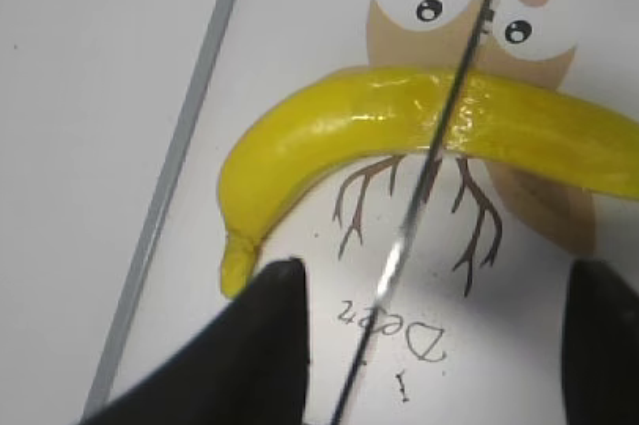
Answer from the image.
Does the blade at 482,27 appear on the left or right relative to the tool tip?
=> Right
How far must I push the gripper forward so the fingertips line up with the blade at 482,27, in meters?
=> About 0.202 m
